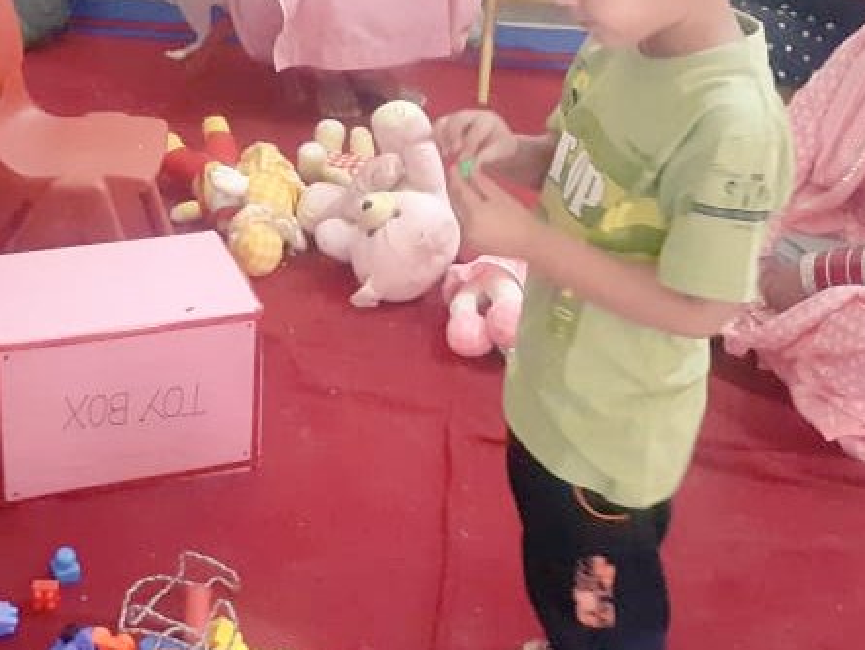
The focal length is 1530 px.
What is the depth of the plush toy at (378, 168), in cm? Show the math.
Endpoints: (296, 213), (441, 161)
Real size ≈ 27.9 cm
Size in pixels = √((441 − 296)² + (213 − 161)²) = 154 px
Depth = focal length × real size ÷ size in pixels = 1530 × 27.9 ÷ 154 = 277.2 cm
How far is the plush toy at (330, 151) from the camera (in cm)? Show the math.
Endpoints: (296, 151), (375, 151)
Real size ≈ 15.3 cm
Size in pixels = 375 − 296 = 79 px
Depth = focal length × real size ÷ size in pixels = 1530 × 15.3 ÷ 79 = 296.3 cm
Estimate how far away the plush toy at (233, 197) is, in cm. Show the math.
Endpoints: (170, 132), (306, 246)
Real size ≈ 32.2 cm
Size in pixels = √((306 − 170)² + (246 − 132)²) = 177 px
Depth = focal length × real size ÷ size in pixels = 1530 × 32.2 ÷ 177 = 278.3 cm
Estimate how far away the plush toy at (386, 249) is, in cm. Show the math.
Endpoints: (315, 241), (460, 241)
Real size ≈ 24.4 cm
Size in pixels = 460 − 315 = 145 px
Depth = focal length × real size ÷ size in pixels = 1530 × 24.4 ÷ 145 = 257.5 cm
